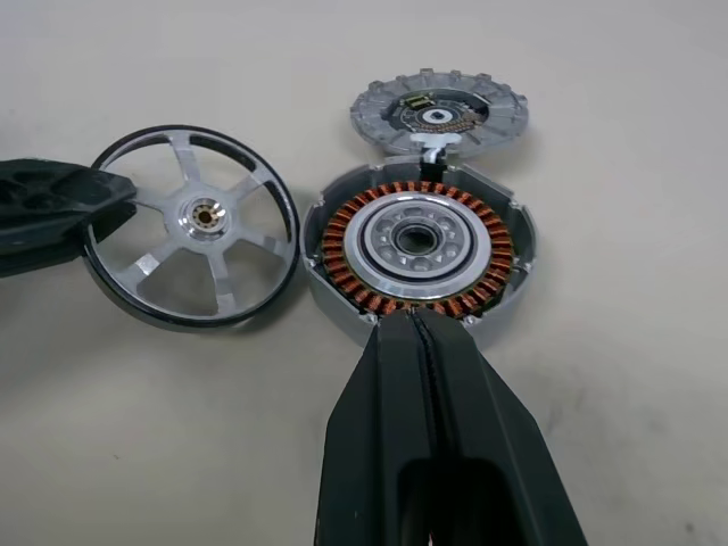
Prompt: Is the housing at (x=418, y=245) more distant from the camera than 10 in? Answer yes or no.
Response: no

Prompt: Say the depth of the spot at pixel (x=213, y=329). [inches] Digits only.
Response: 7.1

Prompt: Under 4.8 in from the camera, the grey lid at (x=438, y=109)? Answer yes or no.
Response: no

